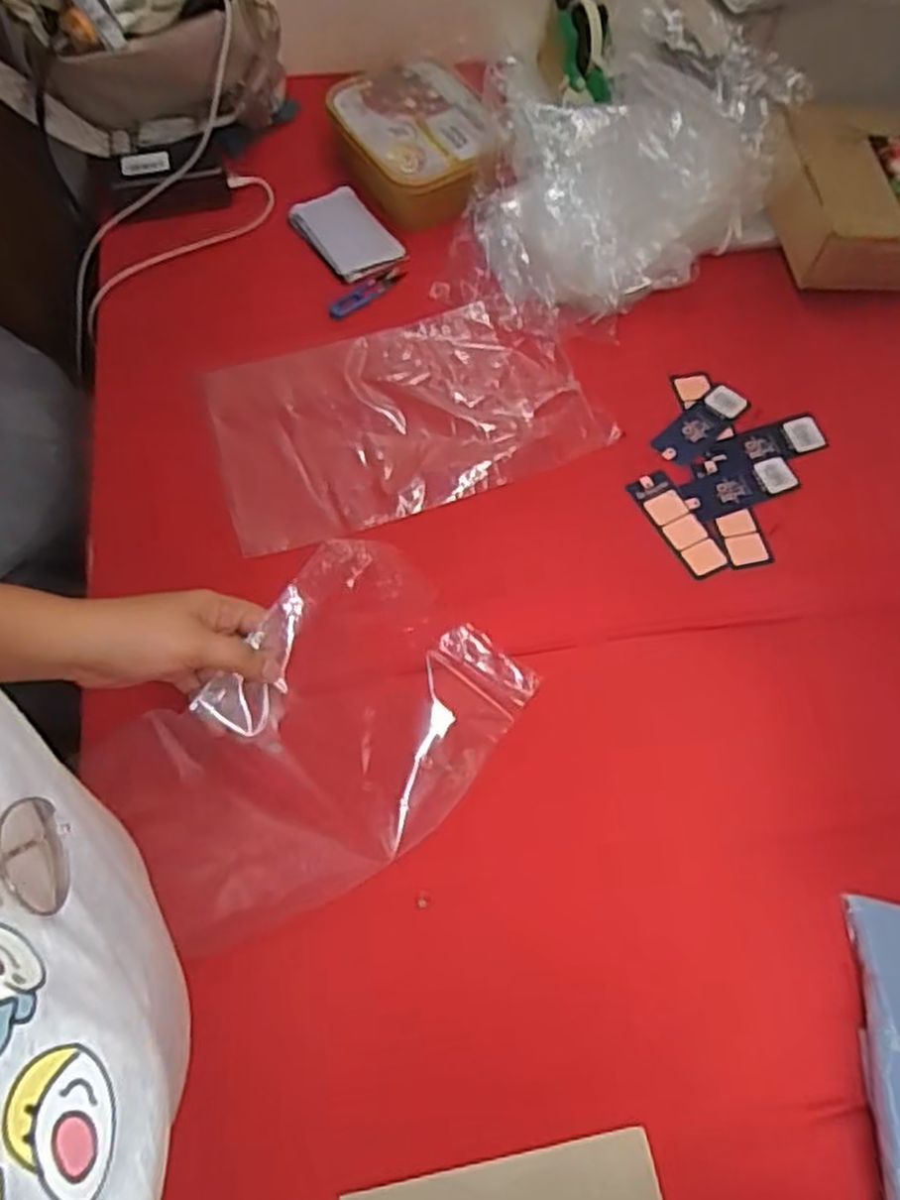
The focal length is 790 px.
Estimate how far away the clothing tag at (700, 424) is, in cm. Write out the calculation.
Endpoints: (665, 460), (736, 391)
Actual size ≈ 10.1 cm
Size in pixels = √((736 − 665)² + (460 − 391)²) = 99 px
Depth = focal length × actual size / size in pixels = 790 × 10.1 / 99 = 80.6 cm
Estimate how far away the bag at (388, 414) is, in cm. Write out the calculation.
Endpoints: (231, 521), (611, 419)
Actual size ≈ 39.6 cm
Size in pixels = √((611 − 231)² + (521 − 419)²) = 393 px
Depth = focal length × actual size / size in pixels = 790 × 39.6 / 393 = 79.6 cm
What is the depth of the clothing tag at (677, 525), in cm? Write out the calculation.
Endpoints: (642, 476), (715, 574)
Actual size ≈ 11.6 cm
Size in pixels = √((715 − 642)² + (574 − 476)²) = 122 px
Depth = focal length × actual size / size in pixels = 790 × 11.6 / 122 = 75.1 cm
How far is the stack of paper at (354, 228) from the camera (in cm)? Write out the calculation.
Endpoints: (288, 213), (406, 258)
Actual size ≈ 14.4 cm
Size in pixels = √((406 − 288)² + (258 − 213)²) = 126 px
Depth = focal length × actual size / size in pixels = 790 × 14.4 / 126 = 90.3 cm
